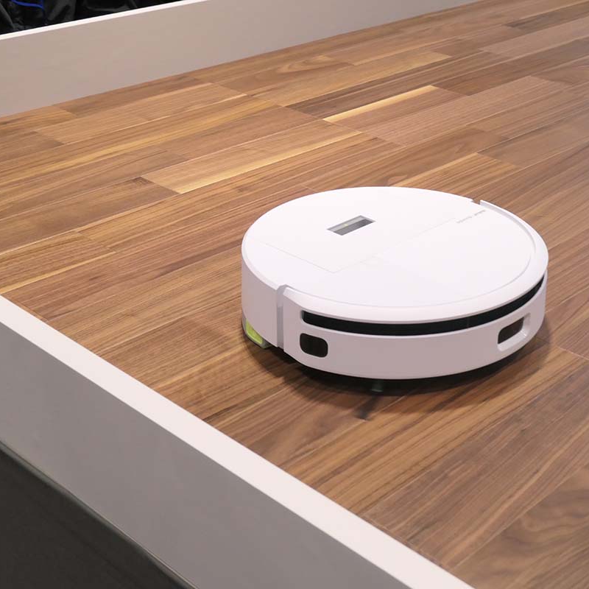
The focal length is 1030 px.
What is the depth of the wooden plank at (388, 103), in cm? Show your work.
Edge pixels: (326, 121), (436, 87)
True size ≈ 22.1 cm
Size in pixels = √((436 - 326)² + (121 - 87)²) = 115 px
Distance = focal length · true size / size in pixels = 1030 · 22.1 / 115 = 197.9 cm
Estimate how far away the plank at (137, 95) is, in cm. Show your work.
Edge pixels: (67, 110), (197, 78)
True size ≈ 26.3 cm
Size in pixels = √((197 - 67)² + (110 - 78)²) = 134 px
Distance = focal length · true size / size in pixels = 1030 · 26.3 / 134 = 202.2 cm
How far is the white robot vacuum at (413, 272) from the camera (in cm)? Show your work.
Edge pixels: (242, 283), (547, 283)
True size ≈ 36.4 cm
Size in pixels = 547 - 242 = 305 px
Distance = focal length · true size / size in pixels = 1030 · 36.4 / 305 = 122.9 cm
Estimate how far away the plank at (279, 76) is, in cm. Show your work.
Edge pixels: (217, 82), (360, 83)
True size ≈ 29.8 cm
Size in pixels = √((360 - 217)² + (83 - 82)²) = 143 px
Distance = focal length · true size / size in pixels = 1030 · 29.8 / 143 = 214.6 cm
